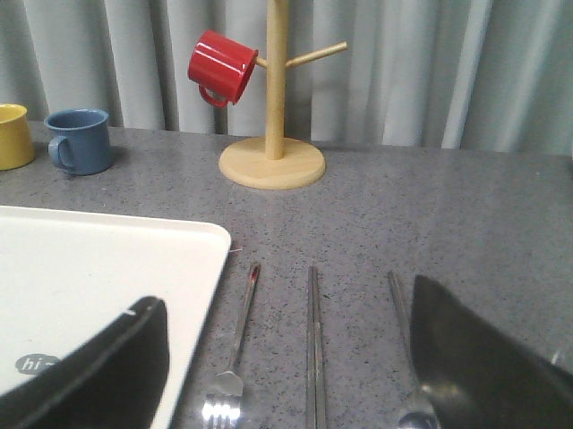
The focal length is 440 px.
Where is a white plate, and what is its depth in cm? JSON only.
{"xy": [74, 268], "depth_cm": 41.3}
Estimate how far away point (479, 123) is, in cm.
68.2
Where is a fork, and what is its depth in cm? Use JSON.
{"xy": [221, 407], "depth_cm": 29.7}
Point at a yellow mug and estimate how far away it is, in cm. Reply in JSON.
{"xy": [16, 147], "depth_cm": 58.3}
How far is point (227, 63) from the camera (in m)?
0.542
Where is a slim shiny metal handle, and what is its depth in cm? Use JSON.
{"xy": [255, 267], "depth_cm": 42.3}
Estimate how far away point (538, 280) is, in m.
0.424
